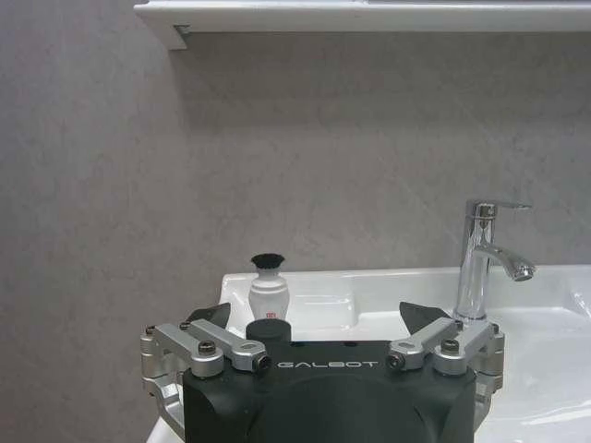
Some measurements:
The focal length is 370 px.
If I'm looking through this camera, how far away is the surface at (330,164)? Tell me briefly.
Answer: 58.7 centimeters.
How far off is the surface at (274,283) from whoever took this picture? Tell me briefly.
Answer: Roughly 36.7 centimeters from the viewpoint.
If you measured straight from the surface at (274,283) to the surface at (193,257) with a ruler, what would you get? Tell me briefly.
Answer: roughly 27.8 centimeters
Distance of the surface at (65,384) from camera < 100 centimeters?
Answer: Yes
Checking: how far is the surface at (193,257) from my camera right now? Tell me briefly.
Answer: Roughly 60.2 centimeters from the viewpoint.
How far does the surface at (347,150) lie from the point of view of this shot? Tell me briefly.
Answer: Maybe 58.5 centimeters.
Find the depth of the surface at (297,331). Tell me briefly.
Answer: 53.9 centimeters, roughly.
